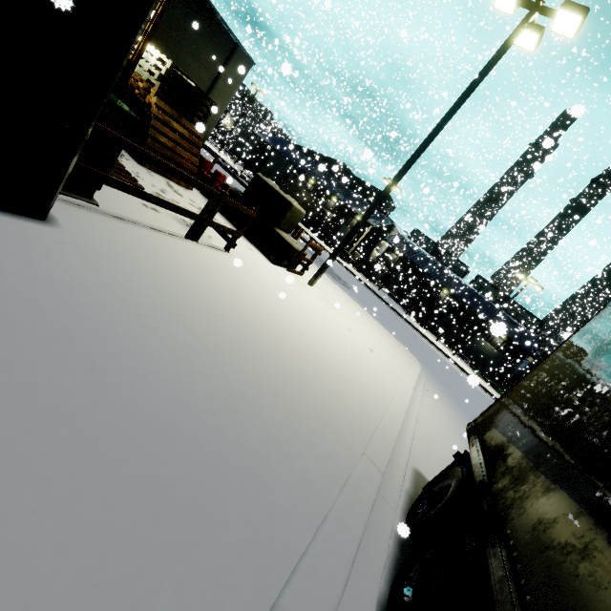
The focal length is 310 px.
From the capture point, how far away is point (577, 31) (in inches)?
313

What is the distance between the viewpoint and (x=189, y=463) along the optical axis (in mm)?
2209

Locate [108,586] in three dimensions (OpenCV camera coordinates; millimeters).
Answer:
(-931, 1328, 1443)

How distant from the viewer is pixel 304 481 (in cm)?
284

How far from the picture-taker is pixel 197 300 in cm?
426

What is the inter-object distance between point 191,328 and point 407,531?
2993 mm

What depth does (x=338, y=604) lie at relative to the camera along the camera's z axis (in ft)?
6.88

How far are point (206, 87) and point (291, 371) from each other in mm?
12320

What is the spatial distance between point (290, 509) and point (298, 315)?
4582mm

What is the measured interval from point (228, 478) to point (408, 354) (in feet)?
37.7

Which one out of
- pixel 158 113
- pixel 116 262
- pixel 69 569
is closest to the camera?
pixel 69 569

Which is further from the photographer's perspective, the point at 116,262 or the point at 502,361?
the point at 502,361

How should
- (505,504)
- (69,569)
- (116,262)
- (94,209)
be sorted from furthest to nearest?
(94,209) > (116,262) > (505,504) > (69,569)

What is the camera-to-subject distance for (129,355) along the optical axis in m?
2.66

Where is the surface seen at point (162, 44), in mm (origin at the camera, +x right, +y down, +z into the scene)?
(-4595, -8407, 9836)

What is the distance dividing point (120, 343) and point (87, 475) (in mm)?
1214

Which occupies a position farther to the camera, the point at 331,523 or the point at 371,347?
the point at 371,347

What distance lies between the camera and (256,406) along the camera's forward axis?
10.7ft

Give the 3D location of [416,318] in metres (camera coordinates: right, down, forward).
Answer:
(13.44, 1.56, 36.91)

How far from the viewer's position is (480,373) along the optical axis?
35812 mm

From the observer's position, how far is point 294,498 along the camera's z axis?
8.51ft

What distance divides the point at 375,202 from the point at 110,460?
31.1 feet

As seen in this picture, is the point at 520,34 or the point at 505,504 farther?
the point at 520,34
